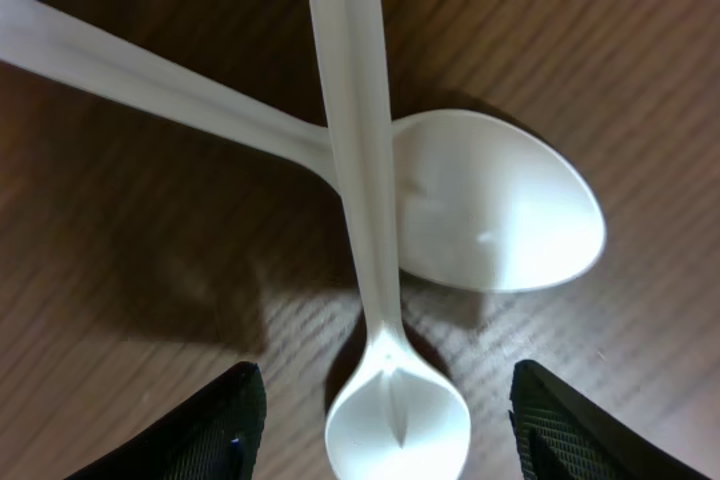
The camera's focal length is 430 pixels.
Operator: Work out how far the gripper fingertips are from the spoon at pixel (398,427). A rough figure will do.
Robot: The separation between the fingertips and the spoon at pixel (398,427) measures 2 cm.
